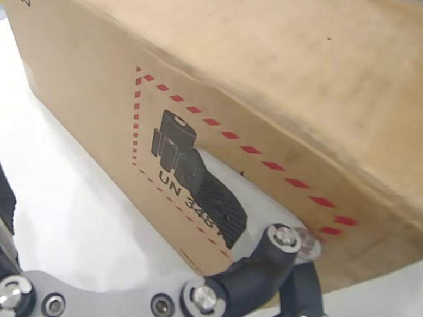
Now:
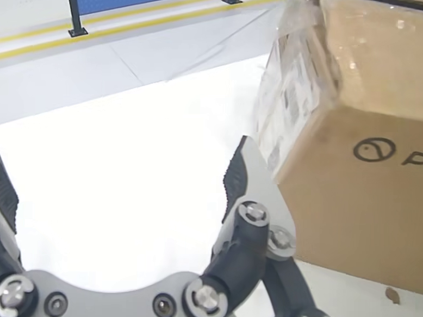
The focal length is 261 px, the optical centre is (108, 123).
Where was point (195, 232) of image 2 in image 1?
[27, 114]
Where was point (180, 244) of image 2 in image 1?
[14, 123]
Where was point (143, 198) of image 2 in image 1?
out of view
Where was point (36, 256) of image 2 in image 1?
out of view
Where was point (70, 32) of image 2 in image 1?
out of view
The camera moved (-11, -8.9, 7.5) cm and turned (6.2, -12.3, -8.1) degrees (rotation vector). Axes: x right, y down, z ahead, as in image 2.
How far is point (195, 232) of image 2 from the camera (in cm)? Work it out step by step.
Match in image 1: (27, 114)
Lens distortion: small
Corrected for the turn = (27, 114) rotated by (-6.2, 12.3, 8.1) degrees = (85, 135)
Parallax in x = 85 - 195 = -110 px
Pixels from centre = 85 - 108 = -23 px
Depth = (focal length · move right - pixels from centre · move ahead) / parallax = (261 · (-11) - (-23) · 7.5) / (-110) = (-2871 - (-172.5)) / (-110) = -2698.5 / (-110) = 24.5 cm
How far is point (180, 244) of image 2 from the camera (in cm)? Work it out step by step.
Match in image 1: (14, 123)
Lens distortion: small
Corrected for the turn = (14, 123) rotated by (-6.2, 12.3, 8.1) degrees = (72, 142)
Parallax in x = 72 - 180 = -108 px
Pixels from centre = 72 - 108 = -36 px
Depth = (focal length · move right - pixels from centre · move ahead) / parallax = (261 · (-11) - (-36) · 7.5) / (-108) = (-2871 - (-270)) / (-108) = -2601 / (-108) = 24.1 cm
